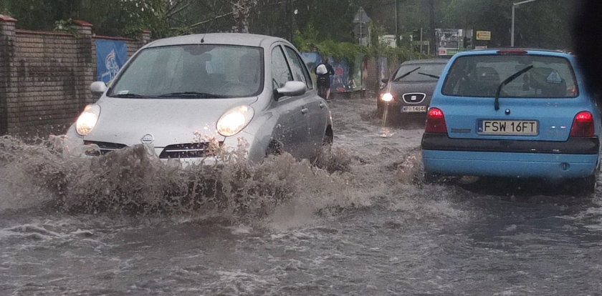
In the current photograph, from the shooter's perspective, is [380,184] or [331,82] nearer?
[380,184]

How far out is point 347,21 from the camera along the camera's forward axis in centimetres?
5009

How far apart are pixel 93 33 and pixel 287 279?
15.9 m

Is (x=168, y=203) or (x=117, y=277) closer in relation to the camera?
(x=117, y=277)

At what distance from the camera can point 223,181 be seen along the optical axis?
6383 millimetres

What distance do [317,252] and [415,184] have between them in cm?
326

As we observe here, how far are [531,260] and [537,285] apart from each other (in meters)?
0.65

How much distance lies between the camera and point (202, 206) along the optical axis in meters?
6.54

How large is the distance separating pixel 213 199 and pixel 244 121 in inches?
26.7

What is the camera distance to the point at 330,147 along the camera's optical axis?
9430mm

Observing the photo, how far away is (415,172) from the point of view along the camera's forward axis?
29.5 feet

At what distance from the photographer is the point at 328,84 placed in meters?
28.8

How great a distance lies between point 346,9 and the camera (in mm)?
48875

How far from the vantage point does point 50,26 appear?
19.3 meters

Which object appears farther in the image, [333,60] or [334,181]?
[333,60]

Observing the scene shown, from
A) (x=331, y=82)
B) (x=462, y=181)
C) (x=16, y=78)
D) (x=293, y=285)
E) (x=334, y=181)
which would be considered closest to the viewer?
(x=293, y=285)

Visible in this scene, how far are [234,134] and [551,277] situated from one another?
2.70m

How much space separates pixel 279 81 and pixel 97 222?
237 centimetres

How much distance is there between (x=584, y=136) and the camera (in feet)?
24.8

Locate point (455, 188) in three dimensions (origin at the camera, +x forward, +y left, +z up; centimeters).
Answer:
(836, -150, -39)

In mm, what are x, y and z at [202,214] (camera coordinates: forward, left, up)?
(6535, 747, -502)

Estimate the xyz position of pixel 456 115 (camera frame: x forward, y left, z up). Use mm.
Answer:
(7902, -1421, 299)

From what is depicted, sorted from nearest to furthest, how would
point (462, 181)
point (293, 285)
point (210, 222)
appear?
point (293, 285) → point (210, 222) → point (462, 181)
